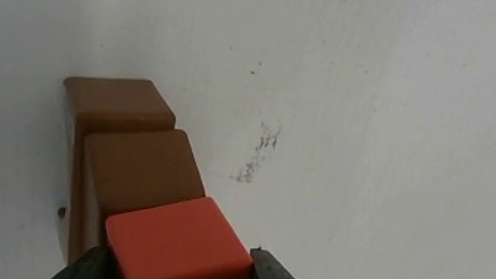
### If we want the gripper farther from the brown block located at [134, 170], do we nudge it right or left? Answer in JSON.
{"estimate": "right"}

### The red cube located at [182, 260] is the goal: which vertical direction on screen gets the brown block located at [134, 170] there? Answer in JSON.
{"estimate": "down"}

